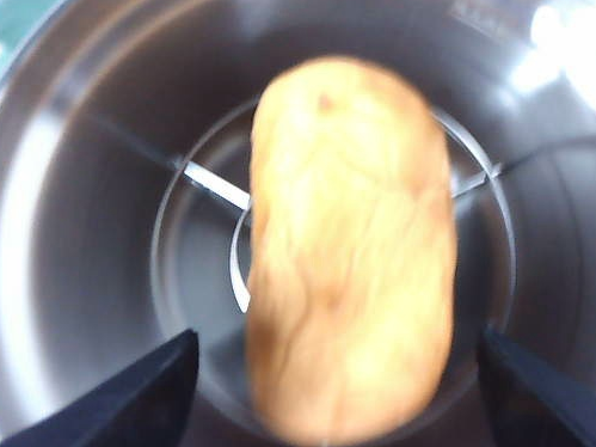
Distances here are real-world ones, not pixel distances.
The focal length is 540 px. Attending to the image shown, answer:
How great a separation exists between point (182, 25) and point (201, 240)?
0.252ft

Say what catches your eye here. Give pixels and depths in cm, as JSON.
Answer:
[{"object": "potato", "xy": [350, 292], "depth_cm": 11.0}]

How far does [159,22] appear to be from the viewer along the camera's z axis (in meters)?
0.137

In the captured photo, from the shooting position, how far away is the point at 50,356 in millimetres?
131

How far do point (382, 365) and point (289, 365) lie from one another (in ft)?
0.065

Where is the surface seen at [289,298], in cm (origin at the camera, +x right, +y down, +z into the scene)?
(-0.2, 1.6, 11.2)

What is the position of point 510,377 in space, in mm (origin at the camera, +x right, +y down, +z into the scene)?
(39, 29, 98)

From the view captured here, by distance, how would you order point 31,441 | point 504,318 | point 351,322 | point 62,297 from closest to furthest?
point 31,441
point 351,322
point 62,297
point 504,318

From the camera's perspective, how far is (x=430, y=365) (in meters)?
0.113

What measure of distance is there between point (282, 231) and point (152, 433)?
0.045 m

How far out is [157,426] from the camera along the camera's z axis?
0.102 metres

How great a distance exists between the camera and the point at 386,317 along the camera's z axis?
111 mm

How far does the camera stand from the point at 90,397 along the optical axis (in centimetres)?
9.3

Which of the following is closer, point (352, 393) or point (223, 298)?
point (352, 393)

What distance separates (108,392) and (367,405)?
5.2cm

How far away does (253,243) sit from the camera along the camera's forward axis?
4.71 inches

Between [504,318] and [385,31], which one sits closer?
[385,31]

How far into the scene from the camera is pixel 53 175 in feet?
0.441
